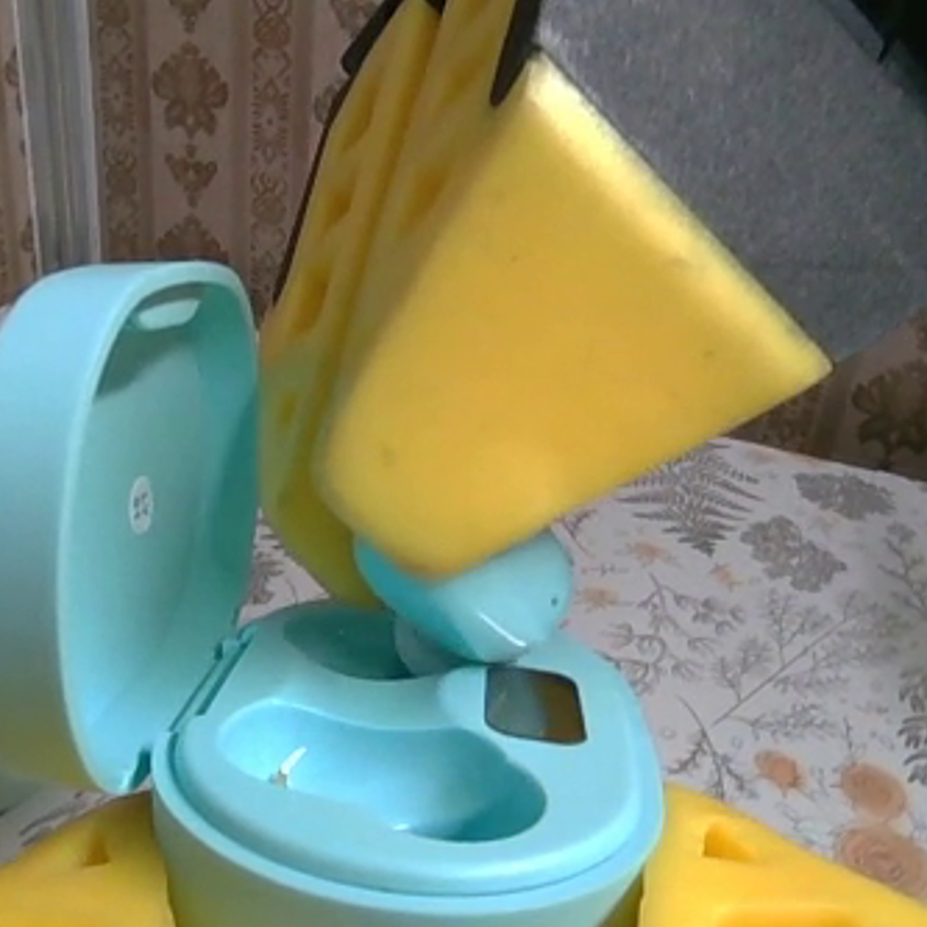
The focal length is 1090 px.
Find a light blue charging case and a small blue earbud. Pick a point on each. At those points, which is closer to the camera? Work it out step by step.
Light blue charging case: pixel (402, 894), depth ~ 6.7 cm
Small blue earbud: pixel (477, 602), depth ~ 9.4 cm
Compare the depths: 6.7 < 9.4
Closer to the camera: light blue charging case
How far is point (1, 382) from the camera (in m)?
0.067
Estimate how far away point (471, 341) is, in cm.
8.5
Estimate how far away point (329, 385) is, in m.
0.101
